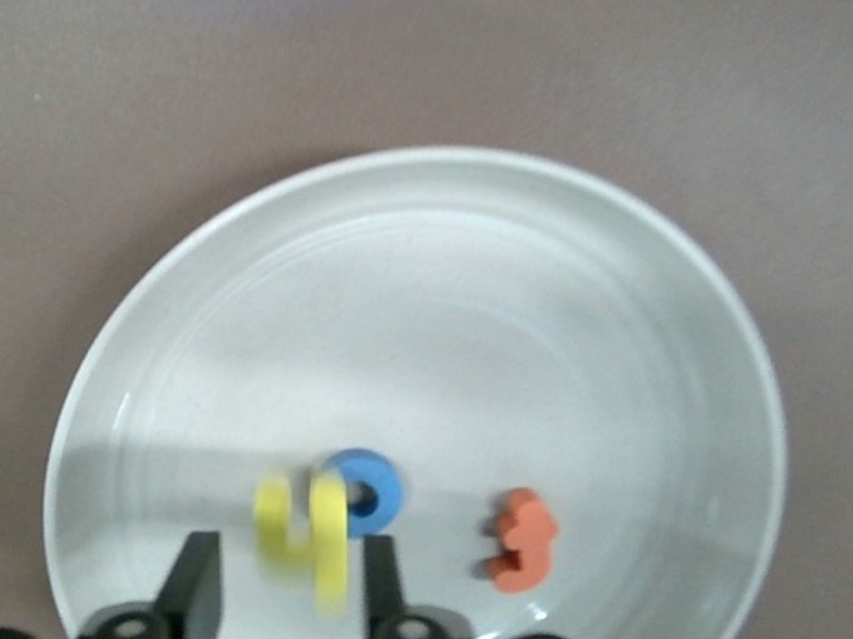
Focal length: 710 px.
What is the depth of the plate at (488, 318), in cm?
18.4
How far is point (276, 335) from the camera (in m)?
0.191
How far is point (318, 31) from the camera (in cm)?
18.0
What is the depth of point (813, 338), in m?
0.213
